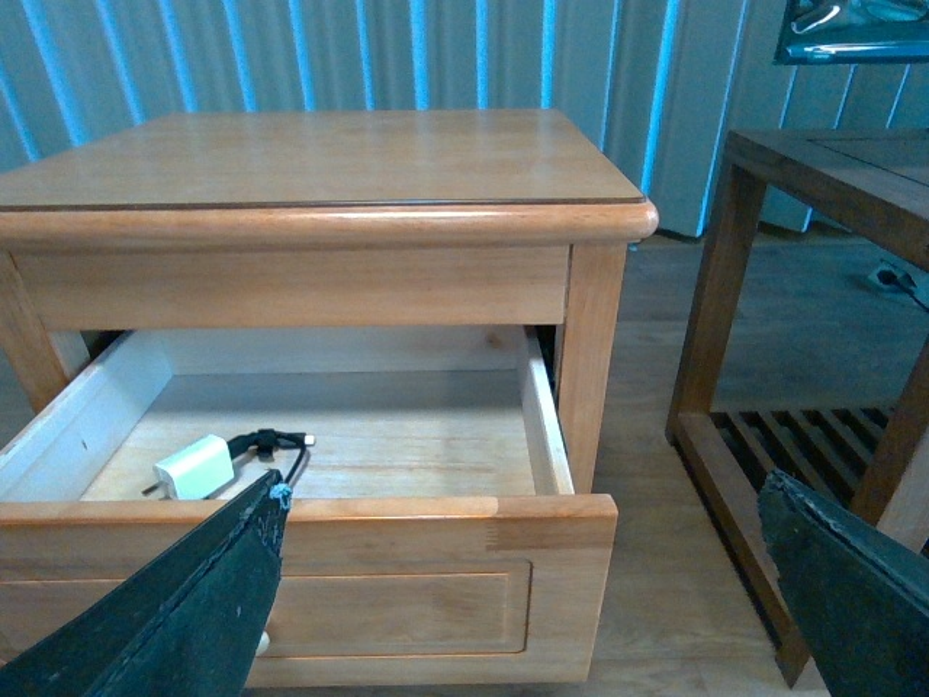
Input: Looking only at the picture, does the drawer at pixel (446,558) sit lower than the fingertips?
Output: Yes.
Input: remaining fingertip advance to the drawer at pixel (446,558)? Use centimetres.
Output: About 12.0 centimetres, forward only.
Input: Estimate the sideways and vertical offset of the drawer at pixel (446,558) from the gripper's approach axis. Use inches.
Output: It's 0.7 inches left and 6.2 inches down in the gripper's frame.
